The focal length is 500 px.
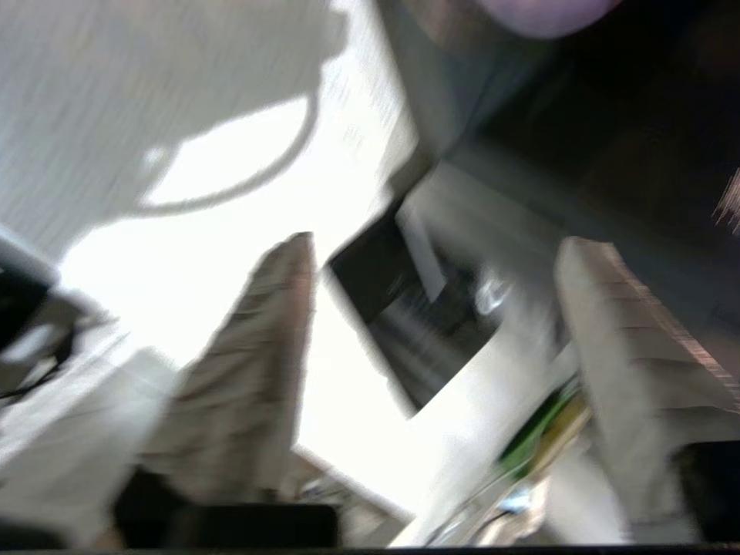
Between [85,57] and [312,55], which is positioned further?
[312,55]

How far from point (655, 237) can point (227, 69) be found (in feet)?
0.65

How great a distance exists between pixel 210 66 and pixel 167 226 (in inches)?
2.95

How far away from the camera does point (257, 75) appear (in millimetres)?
226

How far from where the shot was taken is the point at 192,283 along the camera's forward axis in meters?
0.27

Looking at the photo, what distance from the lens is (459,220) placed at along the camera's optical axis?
30.0 centimetres

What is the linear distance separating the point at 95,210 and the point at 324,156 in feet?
0.38

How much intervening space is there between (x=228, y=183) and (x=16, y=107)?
0.294ft

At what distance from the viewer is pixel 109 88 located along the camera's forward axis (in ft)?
0.62

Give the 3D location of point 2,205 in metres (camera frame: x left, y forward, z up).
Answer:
(0.134, 0.189, 0.026)

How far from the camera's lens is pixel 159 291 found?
0.26 meters

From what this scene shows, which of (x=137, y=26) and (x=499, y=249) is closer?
(x=137, y=26)

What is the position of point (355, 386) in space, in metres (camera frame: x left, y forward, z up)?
(0.012, 0.449, -0.098)

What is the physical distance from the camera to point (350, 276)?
13.83 inches

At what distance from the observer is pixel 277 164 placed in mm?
261

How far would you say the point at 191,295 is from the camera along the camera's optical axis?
27.2 centimetres
